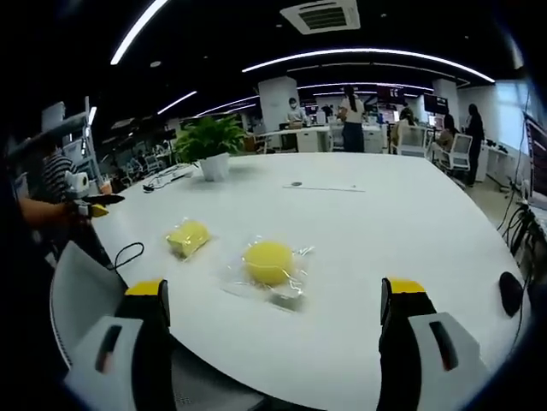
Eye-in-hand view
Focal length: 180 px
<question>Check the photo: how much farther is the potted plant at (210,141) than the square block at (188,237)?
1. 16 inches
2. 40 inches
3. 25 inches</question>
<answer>1.</answer>
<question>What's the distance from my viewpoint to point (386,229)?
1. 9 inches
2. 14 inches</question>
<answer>2.</answer>
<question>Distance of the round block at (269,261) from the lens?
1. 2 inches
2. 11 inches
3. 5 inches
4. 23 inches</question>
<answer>2.</answer>
